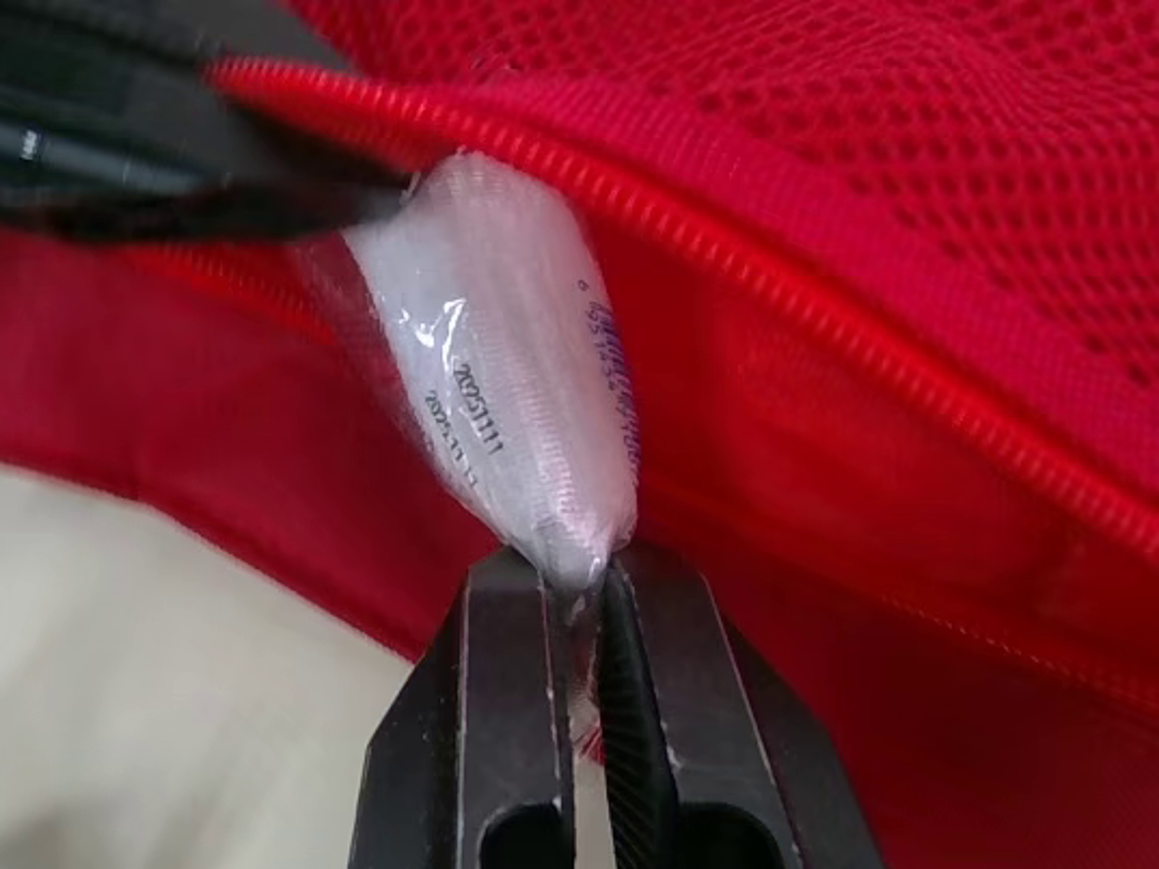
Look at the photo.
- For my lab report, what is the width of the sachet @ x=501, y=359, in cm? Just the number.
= 2.5
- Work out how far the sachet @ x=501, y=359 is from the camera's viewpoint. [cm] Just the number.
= 8.2
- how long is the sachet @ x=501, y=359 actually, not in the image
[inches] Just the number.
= 1.6
